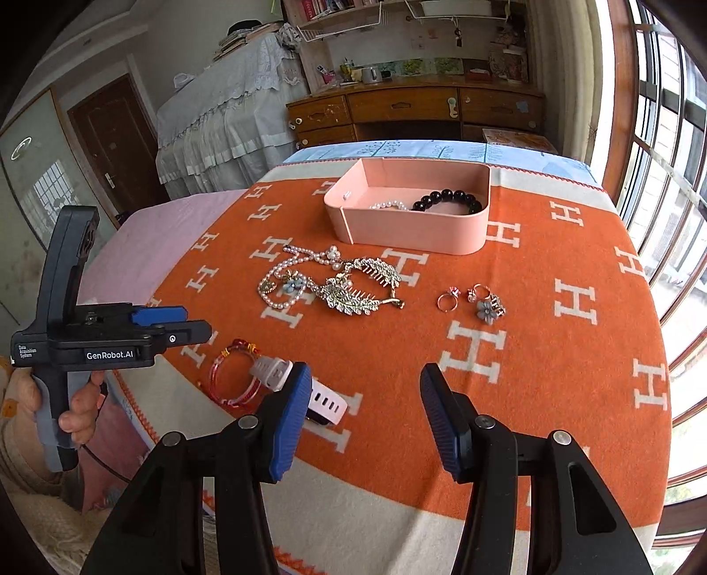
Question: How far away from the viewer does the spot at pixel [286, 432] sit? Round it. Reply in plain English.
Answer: It's 7 cm away.

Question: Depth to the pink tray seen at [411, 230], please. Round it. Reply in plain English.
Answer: Looks like 27 cm.

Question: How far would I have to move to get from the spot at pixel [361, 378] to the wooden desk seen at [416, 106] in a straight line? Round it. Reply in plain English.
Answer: I'd say 124 cm.

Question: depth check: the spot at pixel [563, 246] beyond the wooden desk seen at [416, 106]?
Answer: Nope.

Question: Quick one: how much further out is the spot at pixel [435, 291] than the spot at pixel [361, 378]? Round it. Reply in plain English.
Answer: Roughly 4 cm.

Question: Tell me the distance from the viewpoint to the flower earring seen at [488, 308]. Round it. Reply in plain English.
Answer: 21 cm.

